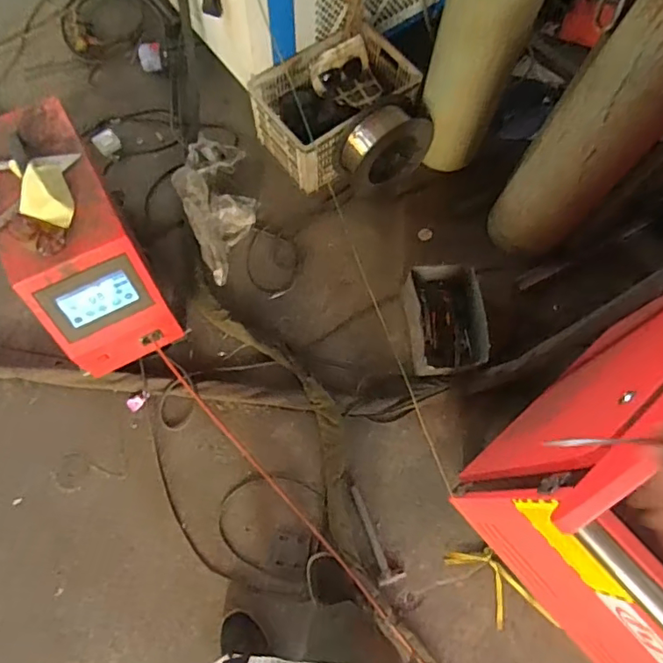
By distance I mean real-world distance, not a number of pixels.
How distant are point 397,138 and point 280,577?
1213mm

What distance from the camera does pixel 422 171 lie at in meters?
1.623

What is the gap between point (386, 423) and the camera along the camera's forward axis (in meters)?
1.395

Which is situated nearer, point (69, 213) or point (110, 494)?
point (69, 213)

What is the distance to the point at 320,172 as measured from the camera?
1566 millimetres

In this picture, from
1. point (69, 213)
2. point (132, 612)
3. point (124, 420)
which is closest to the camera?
point (69, 213)

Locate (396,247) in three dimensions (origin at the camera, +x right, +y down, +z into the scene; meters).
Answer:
(0.203, -0.260, 1.602)

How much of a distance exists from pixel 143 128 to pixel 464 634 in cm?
176.5

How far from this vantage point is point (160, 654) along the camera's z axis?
1.221 meters

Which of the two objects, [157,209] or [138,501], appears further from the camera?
[157,209]

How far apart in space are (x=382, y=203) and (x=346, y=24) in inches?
21.24

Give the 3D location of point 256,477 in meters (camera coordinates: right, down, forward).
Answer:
(-0.194, 0.378, 1.338)

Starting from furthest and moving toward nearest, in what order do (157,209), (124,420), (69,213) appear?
1. (157,209)
2. (124,420)
3. (69,213)

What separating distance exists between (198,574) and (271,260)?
877 mm

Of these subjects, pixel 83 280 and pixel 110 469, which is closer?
pixel 83 280

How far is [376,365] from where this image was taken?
4.756 ft

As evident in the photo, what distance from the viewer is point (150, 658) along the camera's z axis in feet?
3.996

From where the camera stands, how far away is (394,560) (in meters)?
1.283

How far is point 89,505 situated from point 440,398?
95.2 centimetres

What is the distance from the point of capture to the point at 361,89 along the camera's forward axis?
1.694 meters

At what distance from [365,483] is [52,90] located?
69.27 inches

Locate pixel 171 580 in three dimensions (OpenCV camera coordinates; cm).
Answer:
(-39.5, 61.4, 127.5)

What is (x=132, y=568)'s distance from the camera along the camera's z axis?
1.284 m
